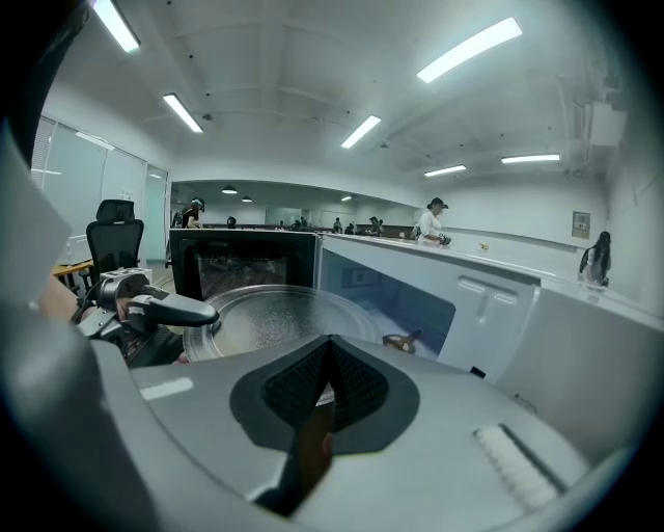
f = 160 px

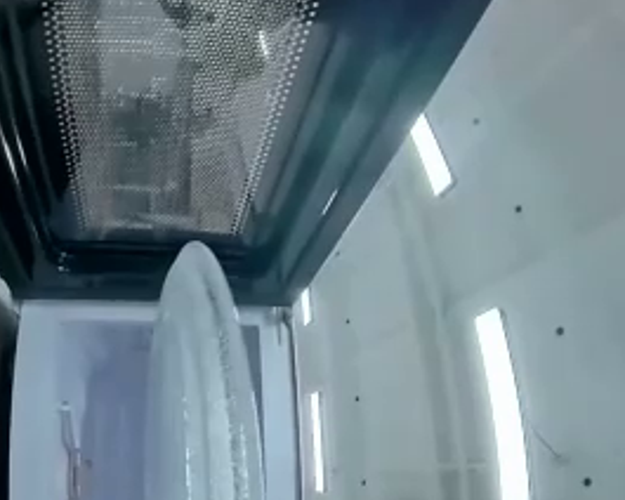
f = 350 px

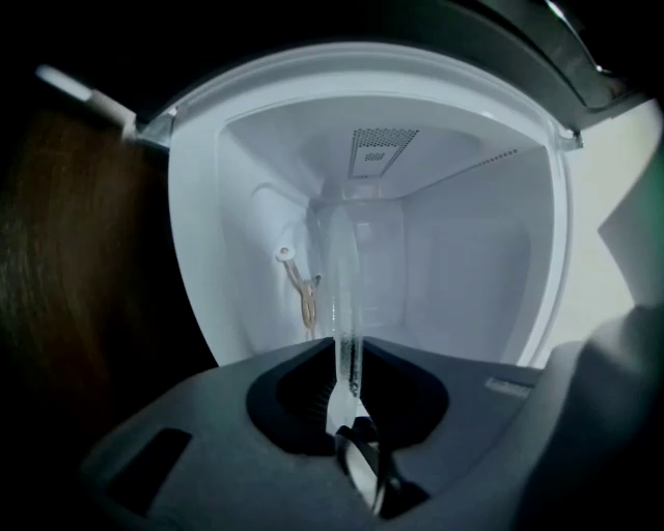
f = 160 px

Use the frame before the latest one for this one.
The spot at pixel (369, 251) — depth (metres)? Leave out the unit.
4.91

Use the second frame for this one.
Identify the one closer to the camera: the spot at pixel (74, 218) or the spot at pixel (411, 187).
spot at pixel (74, 218)

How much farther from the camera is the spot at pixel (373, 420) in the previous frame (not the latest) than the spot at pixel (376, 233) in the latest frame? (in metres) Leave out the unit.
3.58

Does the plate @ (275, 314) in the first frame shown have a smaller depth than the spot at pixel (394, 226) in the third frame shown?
Yes

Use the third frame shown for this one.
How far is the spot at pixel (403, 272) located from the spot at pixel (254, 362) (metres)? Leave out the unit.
0.32

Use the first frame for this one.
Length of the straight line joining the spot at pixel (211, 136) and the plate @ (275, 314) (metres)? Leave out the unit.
5.24

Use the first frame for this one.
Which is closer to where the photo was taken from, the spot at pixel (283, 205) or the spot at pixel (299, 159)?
spot at pixel (299, 159)

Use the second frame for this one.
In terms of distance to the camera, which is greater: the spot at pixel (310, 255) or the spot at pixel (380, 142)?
spot at pixel (310, 255)

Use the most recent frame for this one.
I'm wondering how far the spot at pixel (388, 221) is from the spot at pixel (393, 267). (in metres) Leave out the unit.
0.10

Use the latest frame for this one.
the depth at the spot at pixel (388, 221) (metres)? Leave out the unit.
0.30

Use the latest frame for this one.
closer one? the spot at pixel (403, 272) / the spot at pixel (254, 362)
spot at pixel (254, 362)

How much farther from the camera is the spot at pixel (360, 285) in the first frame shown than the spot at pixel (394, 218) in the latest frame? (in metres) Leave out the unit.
0.14

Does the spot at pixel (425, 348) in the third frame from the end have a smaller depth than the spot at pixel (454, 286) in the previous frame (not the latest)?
Yes

